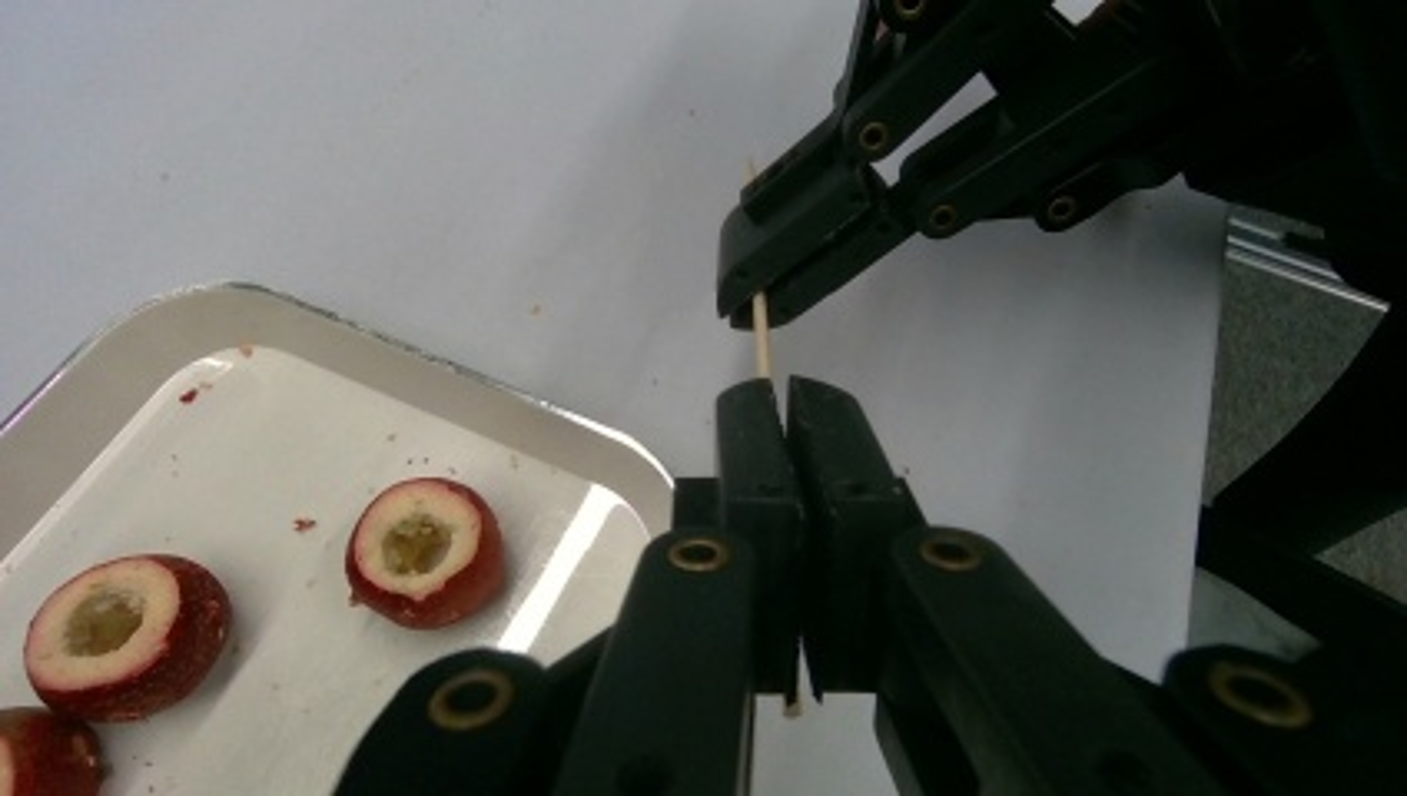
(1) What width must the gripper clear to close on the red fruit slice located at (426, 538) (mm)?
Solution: 30 mm.
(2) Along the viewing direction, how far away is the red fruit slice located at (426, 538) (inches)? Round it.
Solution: 6 in.
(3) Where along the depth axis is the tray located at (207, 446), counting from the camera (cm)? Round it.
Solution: 17 cm.
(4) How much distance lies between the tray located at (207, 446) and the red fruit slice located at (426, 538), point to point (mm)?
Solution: 69 mm.
